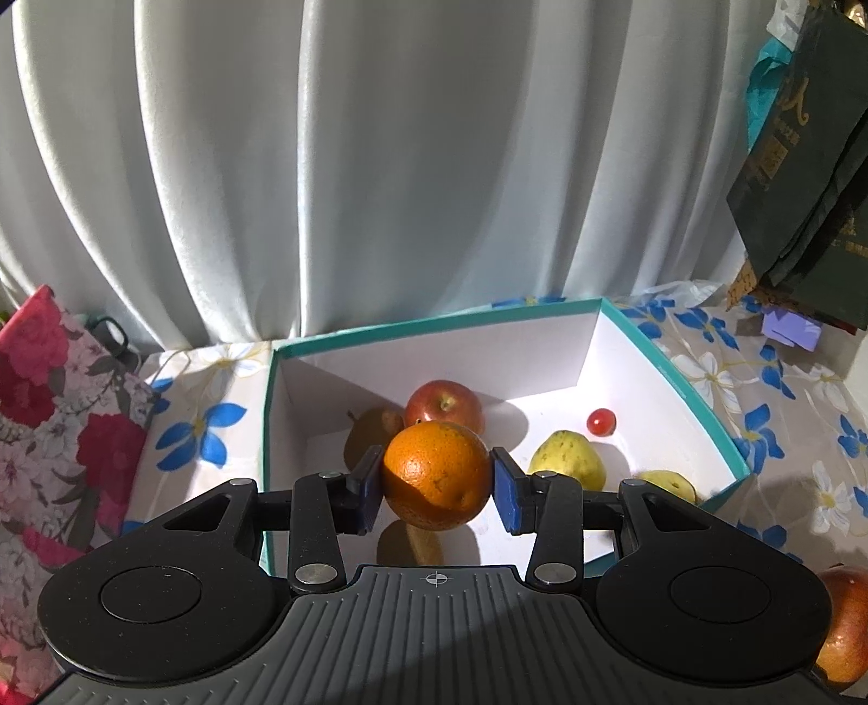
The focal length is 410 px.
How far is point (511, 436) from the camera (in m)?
0.359
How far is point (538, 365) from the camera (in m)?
0.372
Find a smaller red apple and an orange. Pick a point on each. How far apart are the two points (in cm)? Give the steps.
Smaller red apple: pixel (441, 400), depth ≈ 31.6 cm
Orange: pixel (435, 478), depth ≈ 12.0 cm
Offset in the image plane ≈ 0.6 cm
Depth offset = 31.6 - 12.0 = 19.6 cm
Straight-line distance = sqrt(offset in the image plane^2 + depth offset^2) = sqrt(0.6^2 + 19.6^2) = 19.6 cm
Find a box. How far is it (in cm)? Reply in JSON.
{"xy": [543, 365], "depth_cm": 37.3}
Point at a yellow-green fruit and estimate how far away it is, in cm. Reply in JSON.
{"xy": [568, 454], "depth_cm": 27.5}
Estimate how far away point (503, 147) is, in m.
0.388
